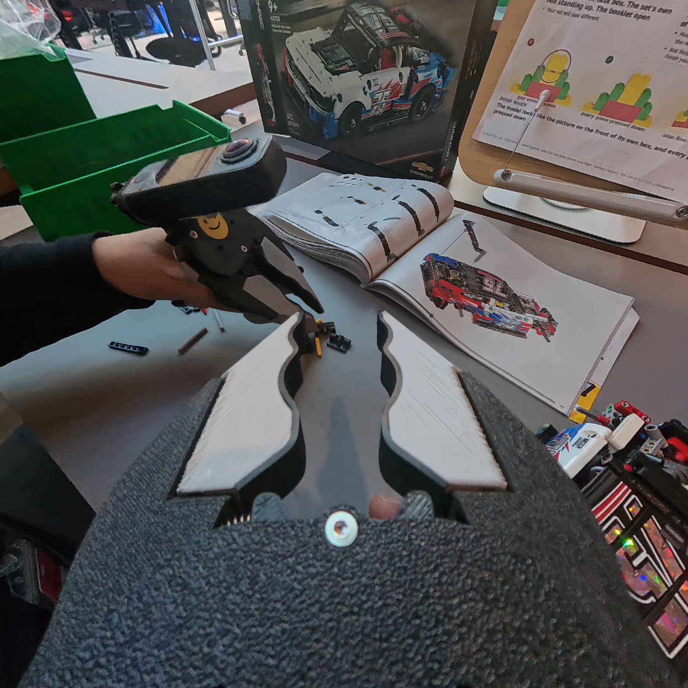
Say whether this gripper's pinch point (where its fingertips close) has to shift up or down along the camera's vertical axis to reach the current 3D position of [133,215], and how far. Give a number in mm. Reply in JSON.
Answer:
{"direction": "up", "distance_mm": 78}

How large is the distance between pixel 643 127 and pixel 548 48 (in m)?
0.141

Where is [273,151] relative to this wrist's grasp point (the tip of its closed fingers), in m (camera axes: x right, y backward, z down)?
(-0.042, -0.021, -0.102)

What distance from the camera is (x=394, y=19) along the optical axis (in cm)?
40.5

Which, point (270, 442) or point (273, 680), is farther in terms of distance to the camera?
point (270, 442)

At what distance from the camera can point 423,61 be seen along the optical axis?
415 mm

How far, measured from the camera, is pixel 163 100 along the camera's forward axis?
636 mm

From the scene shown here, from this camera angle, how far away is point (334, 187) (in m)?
0.508

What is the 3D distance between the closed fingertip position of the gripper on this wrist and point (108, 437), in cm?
27.3

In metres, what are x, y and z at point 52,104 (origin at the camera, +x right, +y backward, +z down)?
(-0.479, -0.474, -0.394)

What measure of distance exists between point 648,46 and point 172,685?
0.561 meters

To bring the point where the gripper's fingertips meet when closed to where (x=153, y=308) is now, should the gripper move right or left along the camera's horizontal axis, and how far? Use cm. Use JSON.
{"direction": "left", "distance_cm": 24.3}

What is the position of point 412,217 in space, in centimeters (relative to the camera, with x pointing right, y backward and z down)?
(9.1, -38.2, -16.7)

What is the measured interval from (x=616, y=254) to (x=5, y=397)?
755 millimetres

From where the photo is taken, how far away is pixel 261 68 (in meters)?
0.583

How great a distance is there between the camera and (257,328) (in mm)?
344

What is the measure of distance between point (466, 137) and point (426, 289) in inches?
9.60

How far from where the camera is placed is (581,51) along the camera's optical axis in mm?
325

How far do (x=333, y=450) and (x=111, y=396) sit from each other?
23.7 centimetres

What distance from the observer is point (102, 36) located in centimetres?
304.6

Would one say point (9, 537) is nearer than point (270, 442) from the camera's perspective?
No

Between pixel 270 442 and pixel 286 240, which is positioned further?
pixel 286 240

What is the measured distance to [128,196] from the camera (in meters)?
0.193

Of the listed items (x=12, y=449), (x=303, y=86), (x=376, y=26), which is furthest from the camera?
(x=303, y=86)

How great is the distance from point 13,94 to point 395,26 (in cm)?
58.4

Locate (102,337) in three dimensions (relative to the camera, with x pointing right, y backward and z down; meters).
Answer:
(-0.288, -0.344, -0.008)

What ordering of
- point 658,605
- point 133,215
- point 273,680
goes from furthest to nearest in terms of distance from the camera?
point 133,215 → point 658,605 → point 273,680
